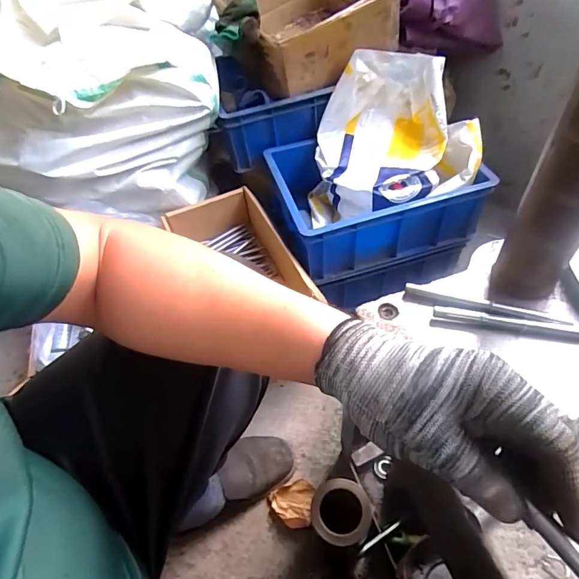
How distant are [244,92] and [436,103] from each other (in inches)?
15.64

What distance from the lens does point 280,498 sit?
76.1 cm

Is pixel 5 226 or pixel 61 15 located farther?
pixel 61 15

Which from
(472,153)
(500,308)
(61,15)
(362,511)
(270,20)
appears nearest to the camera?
(500,308)

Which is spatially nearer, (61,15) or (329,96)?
(61,15)

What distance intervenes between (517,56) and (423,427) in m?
1.182

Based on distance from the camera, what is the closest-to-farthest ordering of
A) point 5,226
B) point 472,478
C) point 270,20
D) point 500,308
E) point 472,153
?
point 472,478 → point 5,226 → point 500,308 → point 472,153 → point 270,20

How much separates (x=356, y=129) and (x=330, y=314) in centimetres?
74.2

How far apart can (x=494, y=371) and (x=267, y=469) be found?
0.602 meters

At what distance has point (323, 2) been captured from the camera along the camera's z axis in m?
1.049

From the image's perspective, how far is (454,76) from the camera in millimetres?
1269

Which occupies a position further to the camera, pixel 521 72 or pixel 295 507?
pixel 521 72

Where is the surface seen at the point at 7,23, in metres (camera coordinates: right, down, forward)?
(-0.463, -0.436, 0.718)

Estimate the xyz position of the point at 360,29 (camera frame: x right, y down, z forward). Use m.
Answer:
(0.138, -0.505, 0.851)

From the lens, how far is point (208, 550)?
728 millimetres

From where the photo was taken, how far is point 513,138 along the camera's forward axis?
44.86 inches

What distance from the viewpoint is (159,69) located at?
806 millimetres

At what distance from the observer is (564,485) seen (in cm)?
22.1

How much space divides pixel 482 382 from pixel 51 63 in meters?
0.819

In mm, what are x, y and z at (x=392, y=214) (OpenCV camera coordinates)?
(192, -140, 812)

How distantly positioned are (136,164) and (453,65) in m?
0.948

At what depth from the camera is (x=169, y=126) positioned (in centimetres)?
84.5

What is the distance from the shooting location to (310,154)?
968mm
